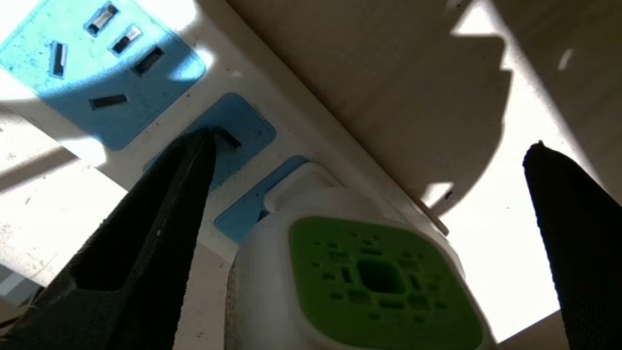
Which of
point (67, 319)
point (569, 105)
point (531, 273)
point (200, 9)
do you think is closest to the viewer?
point (67, 319)

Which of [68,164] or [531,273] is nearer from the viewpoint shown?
[68,164]

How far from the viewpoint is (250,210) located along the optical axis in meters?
0.14

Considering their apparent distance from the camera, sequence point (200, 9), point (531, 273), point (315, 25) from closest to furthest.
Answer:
1. point (200, 9)
2. point (315, 25)
3. point (531, 273)

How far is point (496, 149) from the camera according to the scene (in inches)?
6.90

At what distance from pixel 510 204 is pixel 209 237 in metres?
0.12

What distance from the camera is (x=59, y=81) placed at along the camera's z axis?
11.6 centimetres

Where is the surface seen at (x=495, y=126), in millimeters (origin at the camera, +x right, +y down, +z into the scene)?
(65, -17, 169)

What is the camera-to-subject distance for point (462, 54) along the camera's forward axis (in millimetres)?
153

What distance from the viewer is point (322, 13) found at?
142mm

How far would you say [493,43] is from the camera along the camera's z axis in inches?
5.99

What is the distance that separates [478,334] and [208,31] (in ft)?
0.28

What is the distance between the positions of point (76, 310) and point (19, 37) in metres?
0.07

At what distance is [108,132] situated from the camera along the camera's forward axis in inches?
4.89

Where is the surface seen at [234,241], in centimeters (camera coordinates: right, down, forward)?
(-2.3, 2.0, 14.9)

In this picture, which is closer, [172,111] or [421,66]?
[172,111]

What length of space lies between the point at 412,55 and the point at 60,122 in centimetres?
10.1

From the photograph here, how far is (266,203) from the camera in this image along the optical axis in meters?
0.14

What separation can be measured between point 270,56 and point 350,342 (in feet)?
0.28

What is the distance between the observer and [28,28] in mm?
108

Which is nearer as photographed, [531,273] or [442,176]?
[442,176]

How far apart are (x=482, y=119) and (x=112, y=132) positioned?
0.12 metres

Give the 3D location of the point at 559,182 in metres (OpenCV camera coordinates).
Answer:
(0.054, 0.001, 0.104)
